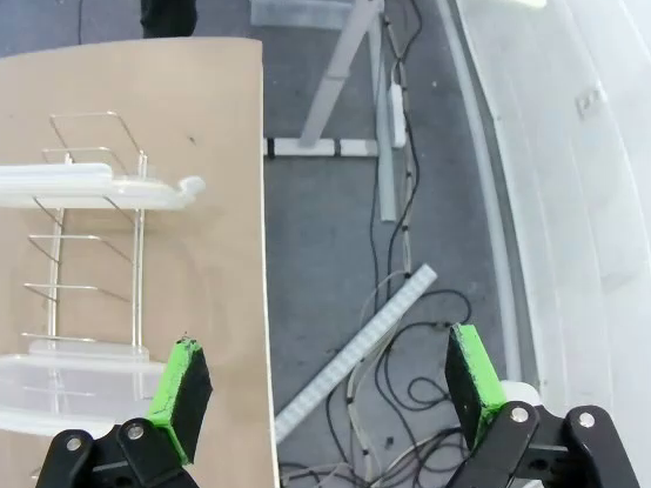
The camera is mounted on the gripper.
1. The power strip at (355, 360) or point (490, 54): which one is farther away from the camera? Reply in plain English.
Point (490, 54) is further away.
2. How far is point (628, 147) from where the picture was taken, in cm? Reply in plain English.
Maybe 95.3 cm.
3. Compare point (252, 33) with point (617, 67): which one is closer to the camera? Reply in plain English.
Point (617, 67) sits closer.
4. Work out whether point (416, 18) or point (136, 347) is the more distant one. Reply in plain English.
It would be point (416, 18).
